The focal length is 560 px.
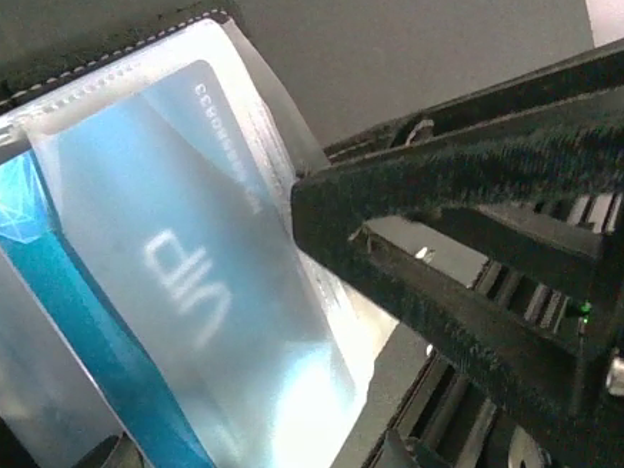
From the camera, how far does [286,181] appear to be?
0.119 meters

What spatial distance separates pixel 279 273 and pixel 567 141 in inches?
2.29

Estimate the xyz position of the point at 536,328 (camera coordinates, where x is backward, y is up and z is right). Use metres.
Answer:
(-0.099, -0.016, 0.038)

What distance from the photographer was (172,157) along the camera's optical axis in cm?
9.5

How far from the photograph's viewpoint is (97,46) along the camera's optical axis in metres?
0.104

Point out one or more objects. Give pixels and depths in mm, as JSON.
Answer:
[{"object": "blue credit card", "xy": [187, 283], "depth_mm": 94}]

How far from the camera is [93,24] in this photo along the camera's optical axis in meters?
0.104

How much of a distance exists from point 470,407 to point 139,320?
0.543 feet

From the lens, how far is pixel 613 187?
7.2 centimetres

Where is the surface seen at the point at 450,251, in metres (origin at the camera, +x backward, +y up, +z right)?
(-0.216, -0.007, 0.052)

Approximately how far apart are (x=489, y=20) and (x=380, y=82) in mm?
112

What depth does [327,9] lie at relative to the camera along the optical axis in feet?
0.545

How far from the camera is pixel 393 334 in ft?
0.580

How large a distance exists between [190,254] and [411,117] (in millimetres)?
64

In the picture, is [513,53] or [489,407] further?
[513,53]

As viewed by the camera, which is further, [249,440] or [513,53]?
[513,53]

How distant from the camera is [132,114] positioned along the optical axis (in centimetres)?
8.9

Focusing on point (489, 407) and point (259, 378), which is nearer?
point (259, 378)
